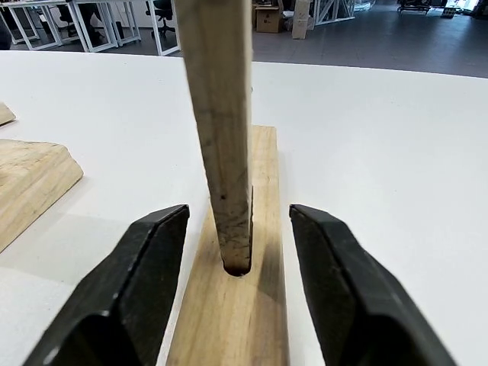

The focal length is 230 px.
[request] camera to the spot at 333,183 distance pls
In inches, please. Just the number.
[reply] 5.8
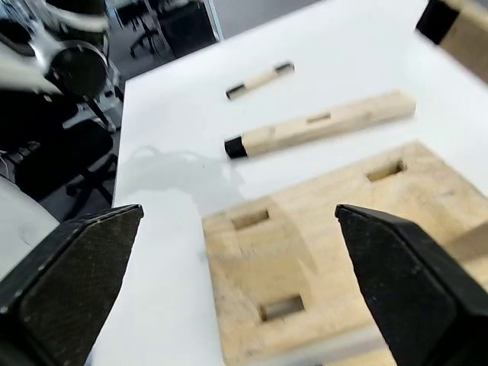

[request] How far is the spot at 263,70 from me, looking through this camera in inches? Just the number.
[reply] 17.0
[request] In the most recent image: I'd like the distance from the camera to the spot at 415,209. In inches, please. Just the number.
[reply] 7.6
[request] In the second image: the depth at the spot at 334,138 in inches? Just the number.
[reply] 11.2
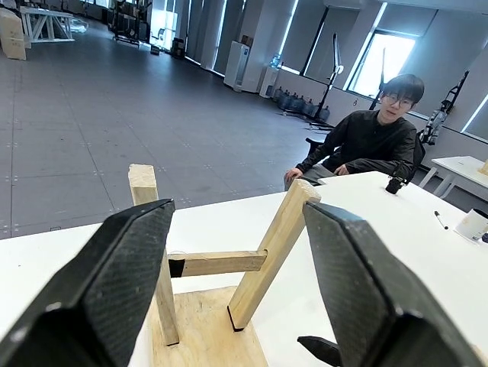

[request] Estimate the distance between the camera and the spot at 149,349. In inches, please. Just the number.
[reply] 10.8
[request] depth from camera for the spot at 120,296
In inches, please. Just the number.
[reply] 2.4
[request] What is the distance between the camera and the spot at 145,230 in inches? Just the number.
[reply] 3.0
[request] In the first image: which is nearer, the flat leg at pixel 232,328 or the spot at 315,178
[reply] flat leg at pixel 232,328
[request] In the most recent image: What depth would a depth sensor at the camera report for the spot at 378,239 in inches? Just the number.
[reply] 2.5
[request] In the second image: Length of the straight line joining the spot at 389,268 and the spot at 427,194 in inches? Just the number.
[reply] 6.9
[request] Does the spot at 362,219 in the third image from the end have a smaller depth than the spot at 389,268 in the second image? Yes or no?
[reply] No
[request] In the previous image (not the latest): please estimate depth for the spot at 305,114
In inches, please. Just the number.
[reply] 12.8
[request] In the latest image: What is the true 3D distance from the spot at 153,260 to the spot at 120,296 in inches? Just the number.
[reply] 0.8
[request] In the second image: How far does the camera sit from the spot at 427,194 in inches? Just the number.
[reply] 7.7
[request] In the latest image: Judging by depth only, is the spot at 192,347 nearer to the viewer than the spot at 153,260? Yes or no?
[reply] No
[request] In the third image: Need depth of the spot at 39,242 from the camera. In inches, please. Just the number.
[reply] 14.4
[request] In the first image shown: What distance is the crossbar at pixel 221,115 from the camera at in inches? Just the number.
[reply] 1.9
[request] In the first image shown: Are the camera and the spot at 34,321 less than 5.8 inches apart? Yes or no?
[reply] Yes
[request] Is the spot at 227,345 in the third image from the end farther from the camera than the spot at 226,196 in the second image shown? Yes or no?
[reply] No
